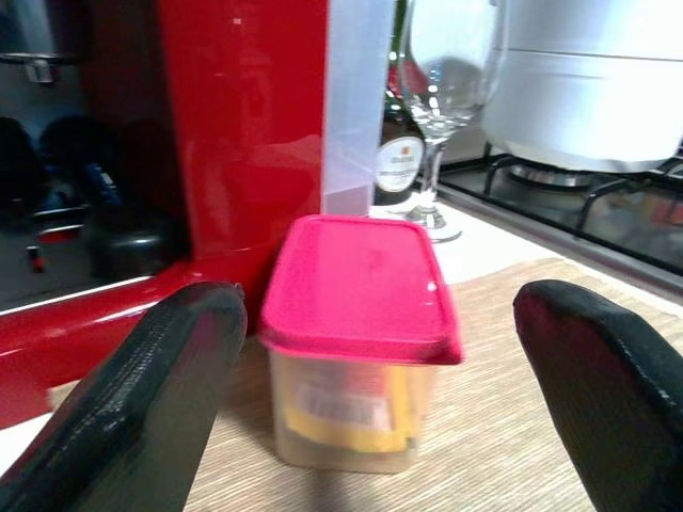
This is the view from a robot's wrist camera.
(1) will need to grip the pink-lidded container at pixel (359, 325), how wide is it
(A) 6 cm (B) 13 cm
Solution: A
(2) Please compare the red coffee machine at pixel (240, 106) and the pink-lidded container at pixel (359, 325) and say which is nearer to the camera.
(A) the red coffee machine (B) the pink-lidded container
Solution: B
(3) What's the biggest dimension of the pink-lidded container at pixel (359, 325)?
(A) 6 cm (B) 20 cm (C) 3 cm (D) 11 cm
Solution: D
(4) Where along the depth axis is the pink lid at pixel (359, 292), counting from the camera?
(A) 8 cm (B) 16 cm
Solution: B
